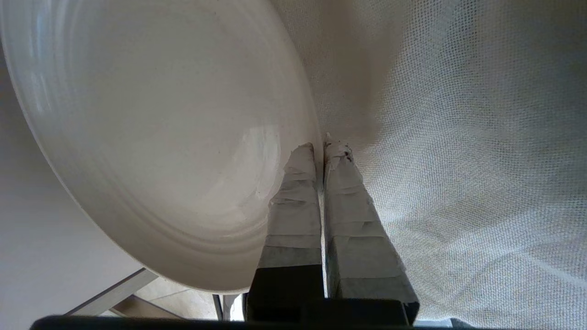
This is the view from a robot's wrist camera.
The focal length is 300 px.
What's the depth to the spot at x=5, y=283? Reply in plain English.
=> The spot at x=5, y=283 lies at roughly 19.7 centimeters from the camera.
